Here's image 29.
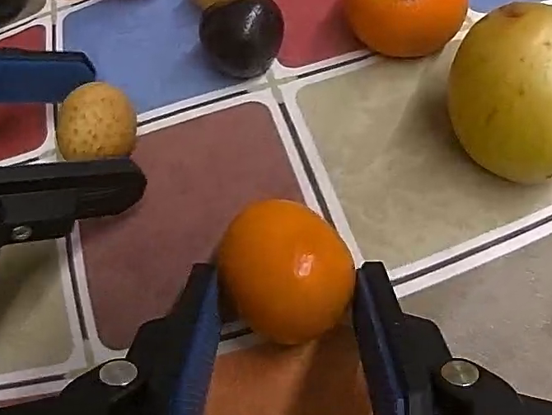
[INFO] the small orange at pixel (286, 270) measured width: 3.0 cm
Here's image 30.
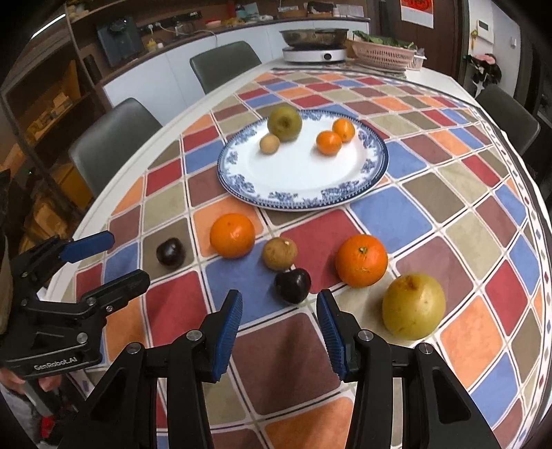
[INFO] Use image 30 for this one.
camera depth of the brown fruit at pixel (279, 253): 16.4 cm
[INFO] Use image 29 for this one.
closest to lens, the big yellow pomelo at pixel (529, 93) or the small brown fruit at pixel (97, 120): the big yellow pomelo
